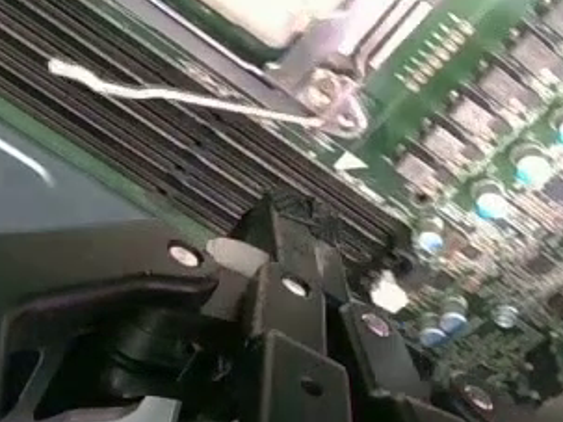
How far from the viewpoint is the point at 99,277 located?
3.70 inches

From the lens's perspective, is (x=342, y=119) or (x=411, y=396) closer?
(x=411, y=396)

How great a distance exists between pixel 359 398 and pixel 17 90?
14.7 cm

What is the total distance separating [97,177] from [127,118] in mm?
24

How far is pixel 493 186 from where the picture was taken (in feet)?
0.685

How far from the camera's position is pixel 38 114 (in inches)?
8.36

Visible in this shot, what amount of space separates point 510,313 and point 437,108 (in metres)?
0.076

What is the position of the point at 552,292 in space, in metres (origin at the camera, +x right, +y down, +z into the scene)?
(0.083, 0.025, 0.231)

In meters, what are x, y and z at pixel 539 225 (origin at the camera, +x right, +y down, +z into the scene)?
(0.074, 0.005, 0.218)

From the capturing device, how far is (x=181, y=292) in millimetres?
104

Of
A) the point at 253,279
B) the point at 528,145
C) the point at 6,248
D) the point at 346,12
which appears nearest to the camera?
the point at 6,248

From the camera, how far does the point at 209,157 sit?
0.215 metres

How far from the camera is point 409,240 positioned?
0.219 meters

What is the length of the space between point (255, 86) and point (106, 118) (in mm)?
45

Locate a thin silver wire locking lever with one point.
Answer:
(138, 92)

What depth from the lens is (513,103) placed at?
195 millimetres

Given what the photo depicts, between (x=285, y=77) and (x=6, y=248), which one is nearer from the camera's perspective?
(x=6, y=248)

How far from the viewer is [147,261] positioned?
0.103 meters
